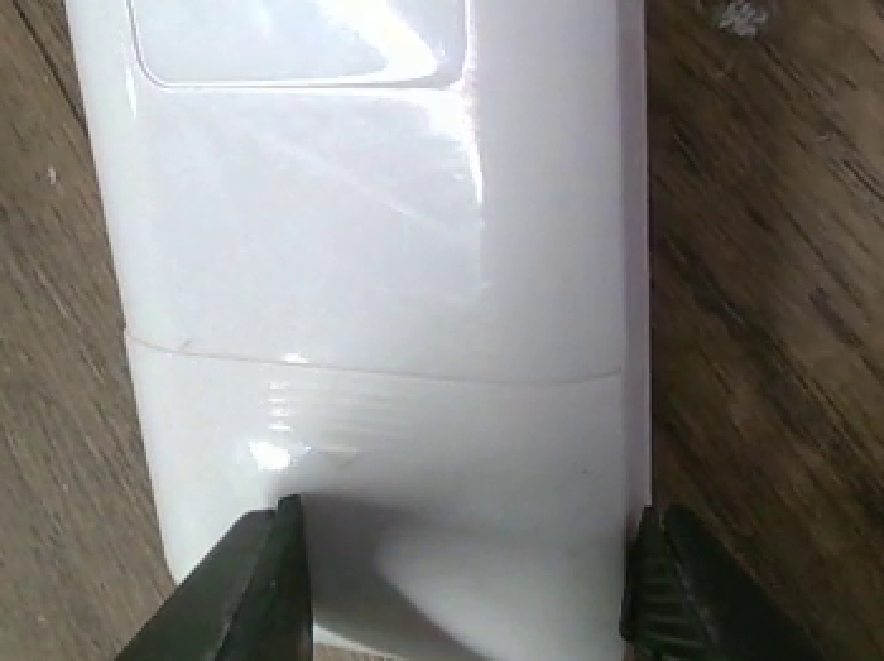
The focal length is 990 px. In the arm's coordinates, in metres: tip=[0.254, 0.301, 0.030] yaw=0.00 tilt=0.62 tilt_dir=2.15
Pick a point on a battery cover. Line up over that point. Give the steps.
Battery cover: at (425, 452)
Where the gripper would land: (511, 567)
Error right in the picture ~ -0.004 m
Error up in the picture ~ 0.012 m
Picture right, in the arm's axes = (cos(yaw), sin(yaw)) = (cos(0.00), sin(0.00)) = (1.000, 0.000)
Picture up, in the arm's axes = (-sin(yaw), cos(yaw)) = (0.000, 1.000)
Move = error right * picture right + error up * picture up = -0.004 * (1.000, 0.000) + 0.012 * (0.000, 1.000) = (-0.004, 0.012) m
New position = tip + move = (0.254, 0.301) + (-0.004, 0.012) = (0.250, 0.313) m
Length of the move = sqrt((-0.004)**2 + 0.012**2) = 0.013 m
Lined up before the move (within 0.02 m)? 0.013 < 0.02, so yes
